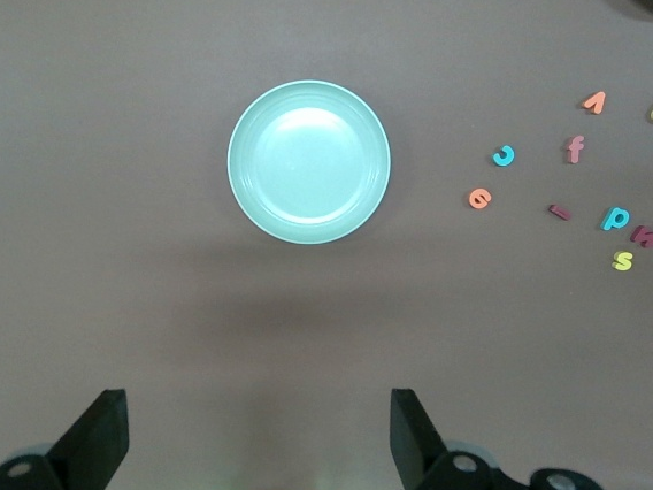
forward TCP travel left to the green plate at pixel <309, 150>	405 mm
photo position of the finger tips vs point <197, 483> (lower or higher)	higher
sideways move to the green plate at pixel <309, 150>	right: 36 mm
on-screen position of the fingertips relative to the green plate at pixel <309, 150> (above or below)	below
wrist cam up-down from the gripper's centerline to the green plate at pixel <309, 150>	up: 127 mm
